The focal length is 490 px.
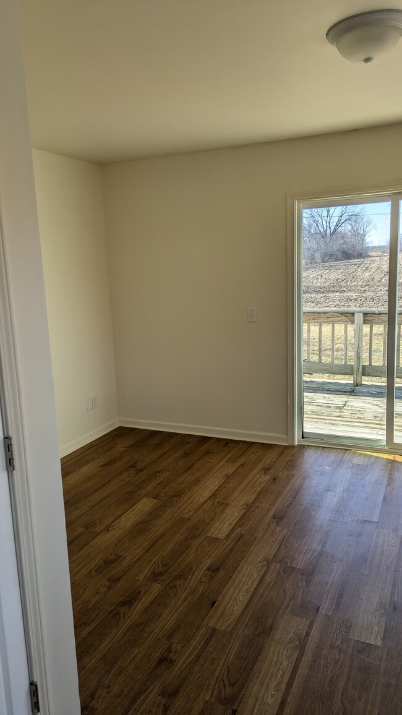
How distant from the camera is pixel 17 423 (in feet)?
4.63

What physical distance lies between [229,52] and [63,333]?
2.66 metres

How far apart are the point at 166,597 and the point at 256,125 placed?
3.02 metres

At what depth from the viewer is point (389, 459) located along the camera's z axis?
3922mm

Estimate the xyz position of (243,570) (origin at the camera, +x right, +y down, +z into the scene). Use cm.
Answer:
(22, 110, 254)

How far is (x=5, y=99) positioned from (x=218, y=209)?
9.98 ft

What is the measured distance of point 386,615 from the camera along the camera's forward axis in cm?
218

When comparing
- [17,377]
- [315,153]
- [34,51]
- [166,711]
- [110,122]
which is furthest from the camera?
[315,153]

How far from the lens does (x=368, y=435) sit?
4.18 metres

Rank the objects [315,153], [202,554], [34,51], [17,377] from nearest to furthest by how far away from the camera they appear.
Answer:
[17,377] → [34,51] → [202,554] → [315,153]

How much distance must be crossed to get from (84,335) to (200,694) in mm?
3223

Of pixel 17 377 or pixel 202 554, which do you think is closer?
pixel 17 377

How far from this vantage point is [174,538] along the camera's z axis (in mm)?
2867

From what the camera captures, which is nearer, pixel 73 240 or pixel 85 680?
pixel 85 680

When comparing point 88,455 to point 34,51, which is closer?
point 34,51

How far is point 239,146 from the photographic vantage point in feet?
13.3

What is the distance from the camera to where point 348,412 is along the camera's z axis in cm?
425

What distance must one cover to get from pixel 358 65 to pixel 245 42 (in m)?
0.64

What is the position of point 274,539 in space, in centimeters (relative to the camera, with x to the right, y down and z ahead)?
(42, 104, 282)

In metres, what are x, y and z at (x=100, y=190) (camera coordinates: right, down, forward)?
(-0.94, -1.56, 4.63)

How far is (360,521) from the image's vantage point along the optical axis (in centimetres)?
299

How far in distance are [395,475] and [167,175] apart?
10.2 feet

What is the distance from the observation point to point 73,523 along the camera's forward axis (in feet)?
10.1
